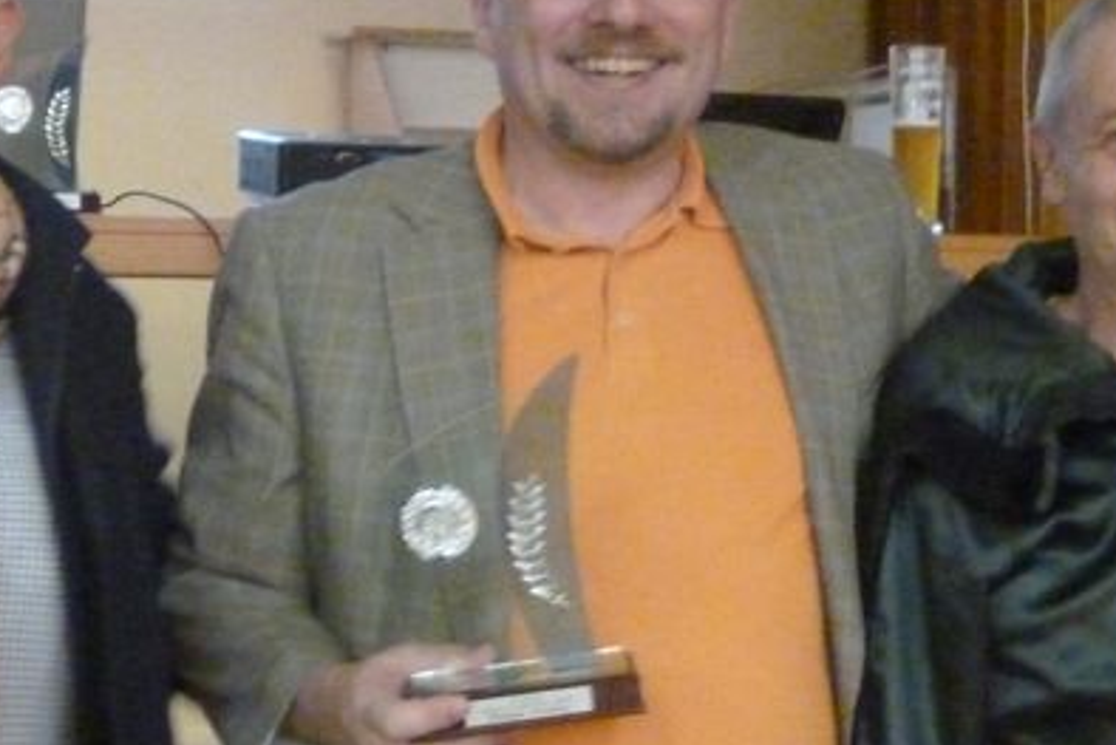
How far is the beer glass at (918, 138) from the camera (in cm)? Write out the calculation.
Endpoints: (929, 43), (936, 234)
Actual span ≈ 24.2 cm
Apparent span = √((936 − 929)² + (234 − 43)²) = 191 px
Focal length ≈ 2340 px
Depth = focal length × actual span ÷ apparent span = 2340 × 24.2 ÷ 191 = 296.5 cm
